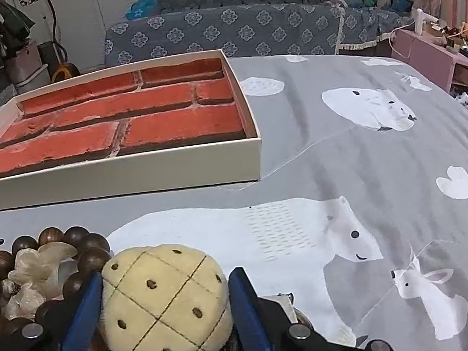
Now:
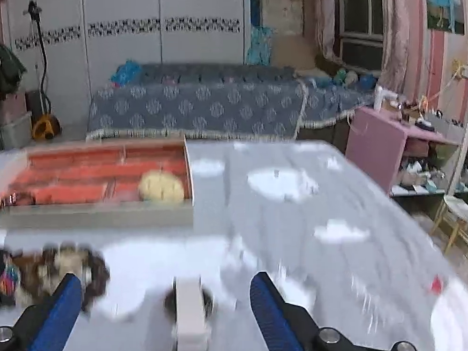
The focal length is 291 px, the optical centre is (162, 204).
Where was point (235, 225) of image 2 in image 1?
[331, 179]
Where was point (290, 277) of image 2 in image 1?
[428, 277]
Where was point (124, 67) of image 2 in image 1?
[139, 4]
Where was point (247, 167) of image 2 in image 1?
[315, 84]
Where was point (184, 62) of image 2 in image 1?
out of view
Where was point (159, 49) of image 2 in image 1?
out of view
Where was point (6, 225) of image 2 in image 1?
out of view
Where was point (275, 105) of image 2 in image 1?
[310, 25]
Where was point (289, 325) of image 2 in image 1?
on the gripper
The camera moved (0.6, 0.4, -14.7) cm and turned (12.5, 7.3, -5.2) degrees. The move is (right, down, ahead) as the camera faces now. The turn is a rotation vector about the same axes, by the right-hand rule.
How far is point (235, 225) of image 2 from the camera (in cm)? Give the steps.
Same point in image 1: (331, 179)
Lens distortion: too large to triangulate
Depth by eye ≈ 33.9 cm
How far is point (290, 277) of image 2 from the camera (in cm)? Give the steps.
Same point in image 1: (428, 277)
Lens distortion: too large to triangulate
Depth by eye ≈ 26.0 cm
